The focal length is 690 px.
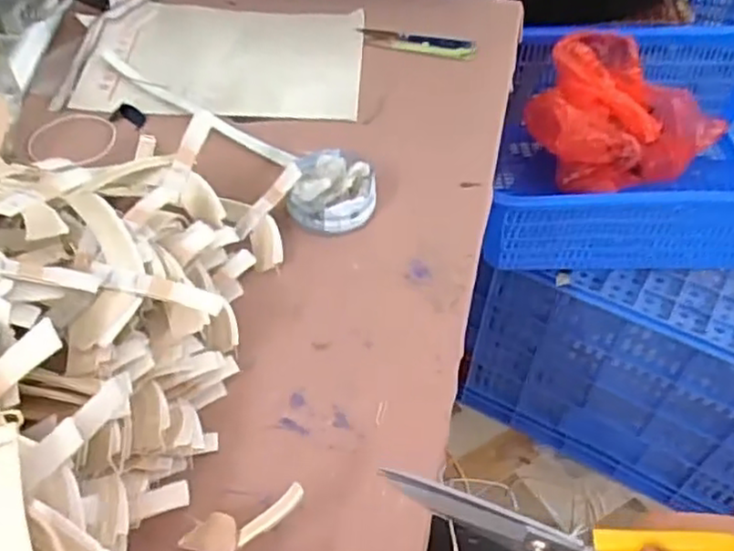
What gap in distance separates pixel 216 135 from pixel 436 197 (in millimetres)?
197

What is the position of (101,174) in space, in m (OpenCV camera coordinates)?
(-0.176, -0.065, 0.464)

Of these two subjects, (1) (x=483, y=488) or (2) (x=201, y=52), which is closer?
(2) (x=201, y=52)

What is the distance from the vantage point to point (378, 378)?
0.450 meters

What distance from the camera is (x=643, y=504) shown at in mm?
1124

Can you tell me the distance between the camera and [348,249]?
20.94 inches

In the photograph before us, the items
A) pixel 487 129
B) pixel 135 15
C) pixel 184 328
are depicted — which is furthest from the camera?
pixel 135 15

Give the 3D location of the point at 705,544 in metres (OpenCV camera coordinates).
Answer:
(0.136, 0.109, 0.270)

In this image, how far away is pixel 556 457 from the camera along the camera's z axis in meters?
1.179

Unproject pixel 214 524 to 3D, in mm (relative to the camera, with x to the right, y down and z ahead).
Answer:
(-83, 136, 361)

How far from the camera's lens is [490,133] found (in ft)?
2.113

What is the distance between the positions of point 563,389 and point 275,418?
78.4cm

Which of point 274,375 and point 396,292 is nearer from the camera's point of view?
point 274,375

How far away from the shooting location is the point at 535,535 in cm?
28.9

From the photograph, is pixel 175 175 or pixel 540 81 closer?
pixel 175 175

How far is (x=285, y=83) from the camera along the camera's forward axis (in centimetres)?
66.4

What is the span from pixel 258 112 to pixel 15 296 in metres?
0.348

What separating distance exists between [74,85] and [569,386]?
82.2 centimetres

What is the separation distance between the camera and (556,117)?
3.220 ft

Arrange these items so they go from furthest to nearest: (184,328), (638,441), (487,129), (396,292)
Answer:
1. (638,441)
2. (487,129)
3. (396,292)
4. (184,328)

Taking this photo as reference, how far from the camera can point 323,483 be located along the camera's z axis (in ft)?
1.307

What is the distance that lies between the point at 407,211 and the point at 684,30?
0.767 meters

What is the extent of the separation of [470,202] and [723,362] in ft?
1.731
